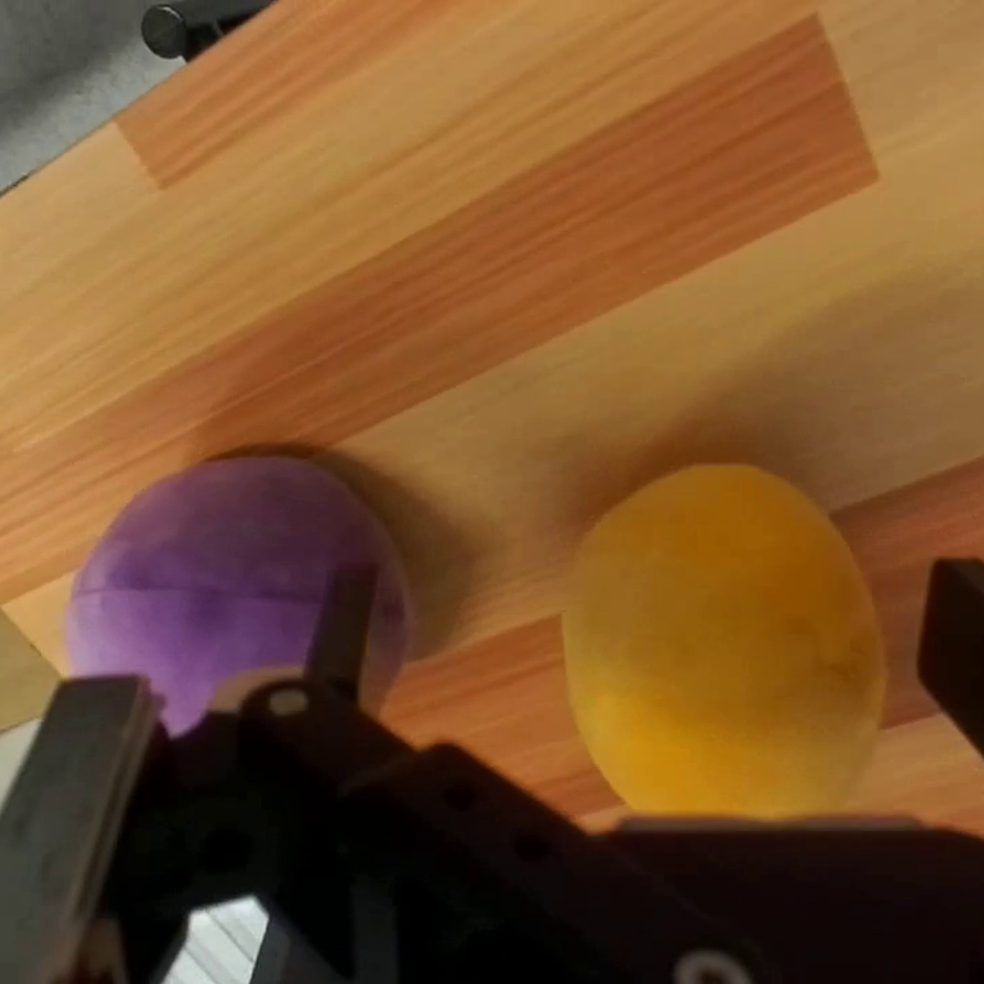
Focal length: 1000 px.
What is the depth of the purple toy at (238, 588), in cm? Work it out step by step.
Real span ≈ 6.4 cm
Opposite edges: (65, 627), (394, 554)
Span in the image = √((394 - 65)² + (627 - 554)²) = 337 px
Distance = focal length × real span / span in the image = 1000 × 6.4 / 337 = 19.0 cm
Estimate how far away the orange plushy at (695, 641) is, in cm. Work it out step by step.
Real span ≈ 5.6 cm
Opposite edges: (563, 641), (883, 641)
Span in the image = 883 - 563 = 320 px
Distance = focal length × real span / span in the image = 1000 × 5.6 / 320 = 17.5 cm
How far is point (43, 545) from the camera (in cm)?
24.2
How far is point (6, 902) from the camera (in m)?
0.083
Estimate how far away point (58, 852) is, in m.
0.088
